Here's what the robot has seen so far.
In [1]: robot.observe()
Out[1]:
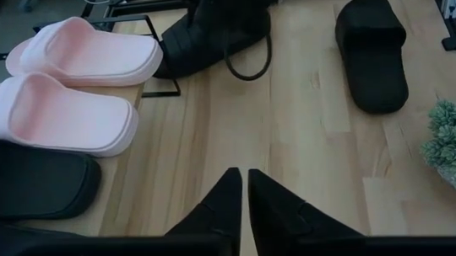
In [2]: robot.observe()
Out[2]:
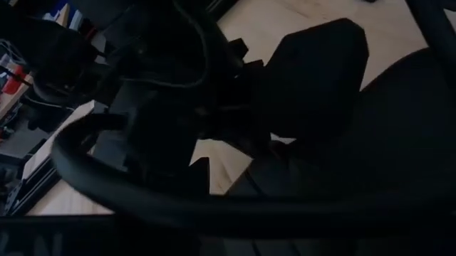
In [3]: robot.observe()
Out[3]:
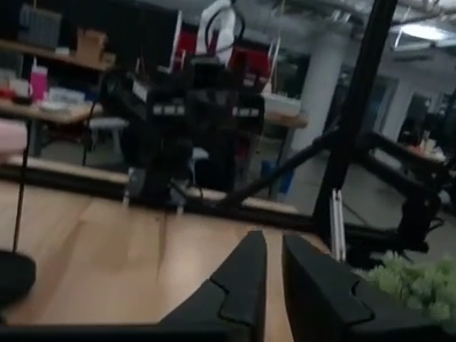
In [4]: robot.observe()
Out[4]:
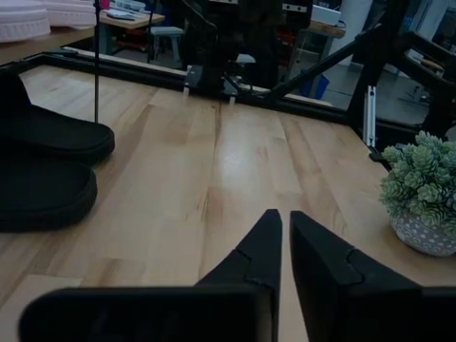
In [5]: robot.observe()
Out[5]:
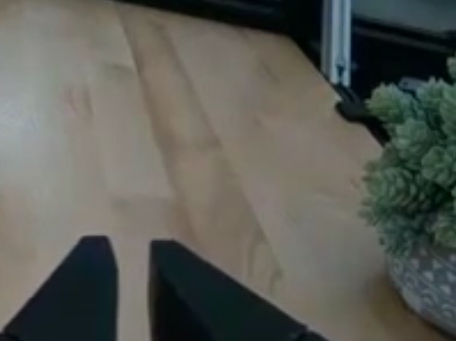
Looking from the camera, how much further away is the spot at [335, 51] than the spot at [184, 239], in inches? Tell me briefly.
14.3 inches more distance.

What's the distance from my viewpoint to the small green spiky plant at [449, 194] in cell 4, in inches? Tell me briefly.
Roughly 12.2 inches.

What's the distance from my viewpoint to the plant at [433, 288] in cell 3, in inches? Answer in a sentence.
The camera is 13.8 inches from the plant at [433, 288] in cell 3.

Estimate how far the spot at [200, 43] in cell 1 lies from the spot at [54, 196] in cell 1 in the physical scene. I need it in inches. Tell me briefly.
About 14.8 inches apart.

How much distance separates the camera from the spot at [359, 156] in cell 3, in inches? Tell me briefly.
Somewhere near 35.5 inches.

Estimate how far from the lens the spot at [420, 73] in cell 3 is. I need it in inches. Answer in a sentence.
I'd estimate 185.0 inches.

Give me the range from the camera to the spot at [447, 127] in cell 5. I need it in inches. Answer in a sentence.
The depth is 14.6 inches.

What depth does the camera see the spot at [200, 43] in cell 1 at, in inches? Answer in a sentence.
It's 21.3 inches away.

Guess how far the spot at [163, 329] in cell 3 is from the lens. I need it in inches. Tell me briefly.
Estimated at 1.4 inches.

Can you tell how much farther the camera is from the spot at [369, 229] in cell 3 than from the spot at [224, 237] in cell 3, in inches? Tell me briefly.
About 7.7 inches.

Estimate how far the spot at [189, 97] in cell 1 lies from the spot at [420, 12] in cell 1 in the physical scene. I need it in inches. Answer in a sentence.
My estimate is 20.6 inches.

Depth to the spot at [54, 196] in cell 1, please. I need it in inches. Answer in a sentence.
That's 11.1 inches.

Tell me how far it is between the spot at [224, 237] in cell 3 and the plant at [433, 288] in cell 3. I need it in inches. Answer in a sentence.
They're about 16.6 inches apart.

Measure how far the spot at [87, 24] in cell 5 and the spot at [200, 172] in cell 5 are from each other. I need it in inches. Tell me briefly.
Somewhere around 10.1 inches.

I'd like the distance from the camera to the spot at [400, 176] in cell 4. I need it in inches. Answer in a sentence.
It's about 13.2 inches away.

